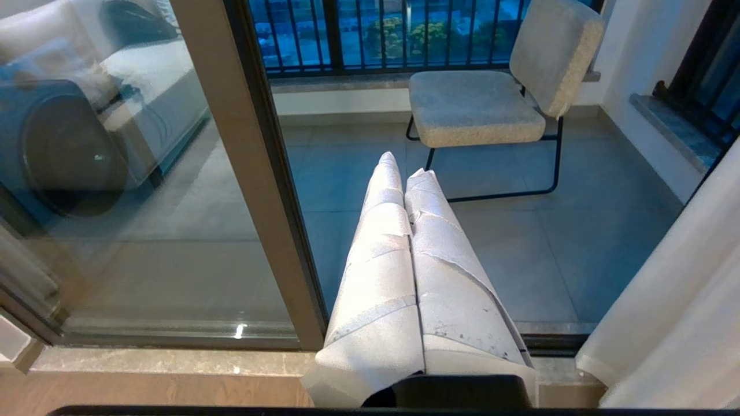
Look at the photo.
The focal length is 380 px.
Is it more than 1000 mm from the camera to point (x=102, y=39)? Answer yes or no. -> No
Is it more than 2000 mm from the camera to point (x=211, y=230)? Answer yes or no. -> No
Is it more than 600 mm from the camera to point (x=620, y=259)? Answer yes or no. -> Yes
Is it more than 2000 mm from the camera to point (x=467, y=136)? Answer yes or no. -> No
